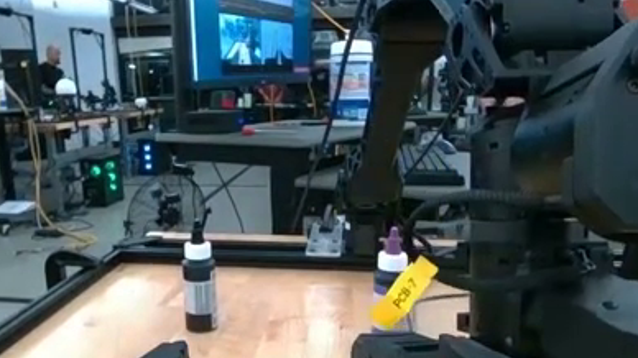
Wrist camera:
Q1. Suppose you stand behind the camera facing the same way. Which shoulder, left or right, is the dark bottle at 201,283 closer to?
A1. left

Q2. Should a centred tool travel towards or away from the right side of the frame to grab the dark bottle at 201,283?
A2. away from

